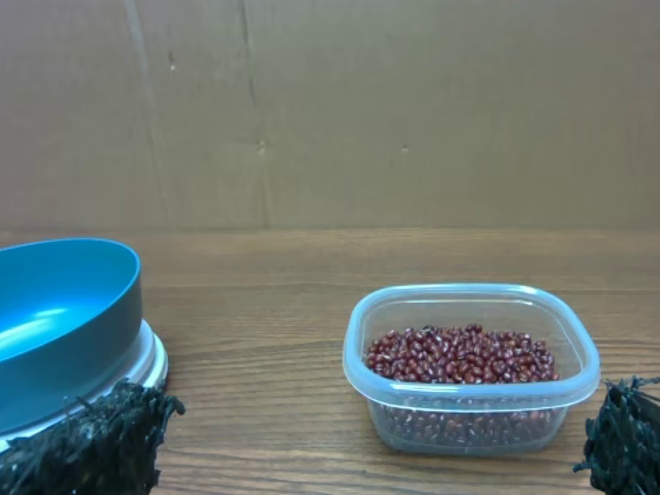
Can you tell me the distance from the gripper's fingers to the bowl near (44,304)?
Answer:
39.1 cm
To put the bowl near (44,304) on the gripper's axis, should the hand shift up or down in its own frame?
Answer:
down
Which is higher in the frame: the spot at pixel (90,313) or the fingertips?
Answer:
the spot at pixel (90,313)
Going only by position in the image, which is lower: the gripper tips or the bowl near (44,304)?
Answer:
the gripper tips
